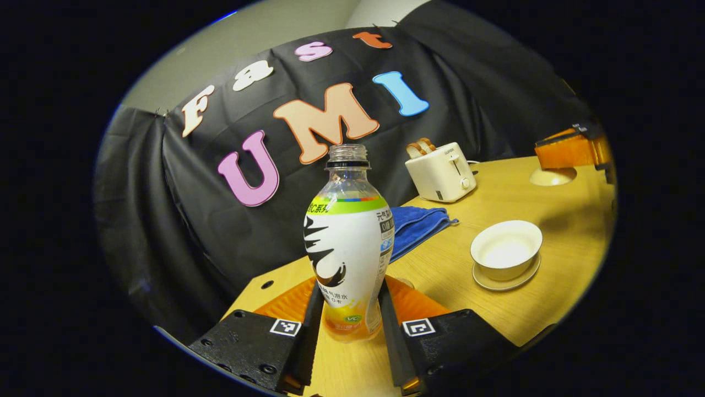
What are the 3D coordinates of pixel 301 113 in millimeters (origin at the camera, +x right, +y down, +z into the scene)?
(-215, -422, 635)

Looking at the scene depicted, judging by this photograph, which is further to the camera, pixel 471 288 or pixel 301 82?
pixel 301 82

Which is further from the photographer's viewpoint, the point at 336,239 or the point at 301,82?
the point at 301,82

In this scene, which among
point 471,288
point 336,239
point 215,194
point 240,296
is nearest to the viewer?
point 336,239

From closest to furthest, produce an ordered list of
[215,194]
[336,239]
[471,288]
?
[336,239] → [471,288] → [215,194]

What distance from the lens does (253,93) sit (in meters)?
0.616

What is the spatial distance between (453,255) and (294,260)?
641 millimetres

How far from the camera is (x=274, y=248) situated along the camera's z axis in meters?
0.675

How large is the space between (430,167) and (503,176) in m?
0.259

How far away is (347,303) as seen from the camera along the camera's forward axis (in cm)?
9.7

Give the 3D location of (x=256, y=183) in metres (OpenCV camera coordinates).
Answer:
(-0.398, -0.084, 0.658)

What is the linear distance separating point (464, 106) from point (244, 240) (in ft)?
4.078

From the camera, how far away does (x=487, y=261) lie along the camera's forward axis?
5.74 inches

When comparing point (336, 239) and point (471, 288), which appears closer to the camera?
point (336, 239)

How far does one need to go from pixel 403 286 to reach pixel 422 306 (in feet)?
0.096

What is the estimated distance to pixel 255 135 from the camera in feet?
2.070

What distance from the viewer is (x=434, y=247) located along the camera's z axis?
287 millimetres

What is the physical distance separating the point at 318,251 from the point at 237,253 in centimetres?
76.1

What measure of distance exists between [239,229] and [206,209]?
20.2 cm

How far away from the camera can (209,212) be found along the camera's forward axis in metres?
0.604

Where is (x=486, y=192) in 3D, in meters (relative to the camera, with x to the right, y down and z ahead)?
(0.355, -0.027, 0.370)

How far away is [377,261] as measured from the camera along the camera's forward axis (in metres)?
0.095

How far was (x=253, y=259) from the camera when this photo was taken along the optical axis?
2.130 feet
